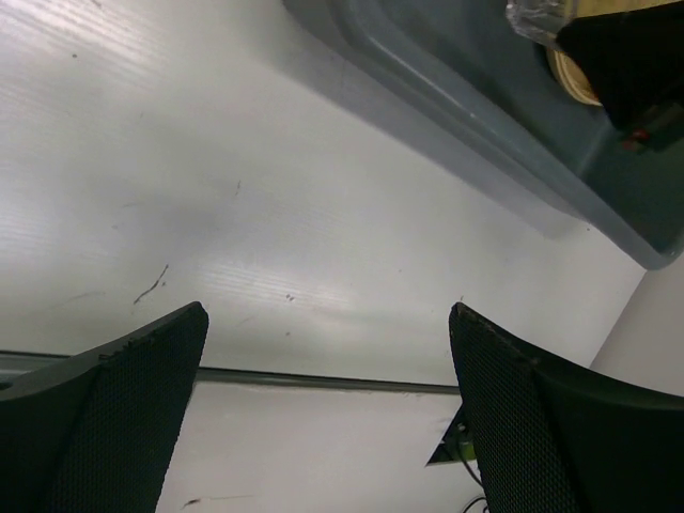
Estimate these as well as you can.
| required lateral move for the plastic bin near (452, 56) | right |
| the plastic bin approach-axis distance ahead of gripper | 30 centimetres |
